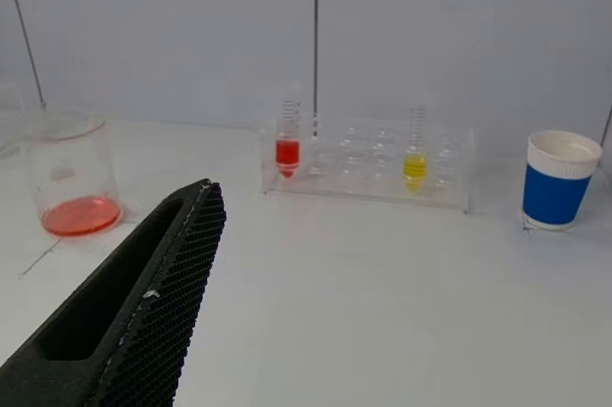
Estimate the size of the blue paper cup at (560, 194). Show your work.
Physical size ≈ 10.9 cm
Opposite edges: (557, 229), (567, 132)
Apparent size = sqrt((567 - 557)^2 + (229 - 132)^2) = 98 px
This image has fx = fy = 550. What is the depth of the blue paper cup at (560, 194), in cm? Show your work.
Depth = focal length * physical size / apparent size = 550 * 10.9 / 98 = 61.2 cm
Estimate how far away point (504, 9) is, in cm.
68.0
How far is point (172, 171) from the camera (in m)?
0.653
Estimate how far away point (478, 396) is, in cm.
39.9
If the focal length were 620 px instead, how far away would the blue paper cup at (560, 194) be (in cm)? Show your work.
Depth = focal length * physical size / apparent size = 620 * 10.9 / 98 = 69.0 cm
